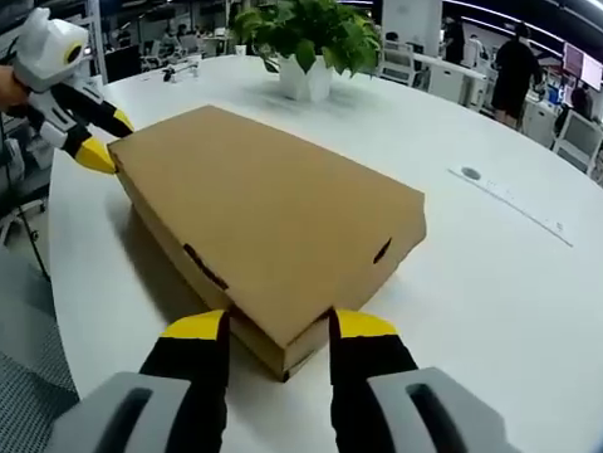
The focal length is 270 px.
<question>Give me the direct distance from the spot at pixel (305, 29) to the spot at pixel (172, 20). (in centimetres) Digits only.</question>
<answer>664.8</answer>
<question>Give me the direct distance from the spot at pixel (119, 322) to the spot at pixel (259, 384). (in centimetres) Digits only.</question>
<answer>13.2</answer>
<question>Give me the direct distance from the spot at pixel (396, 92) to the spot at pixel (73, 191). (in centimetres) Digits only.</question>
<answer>96.3</answer>
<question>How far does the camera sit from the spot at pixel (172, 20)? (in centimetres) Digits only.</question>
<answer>435.7</answer>
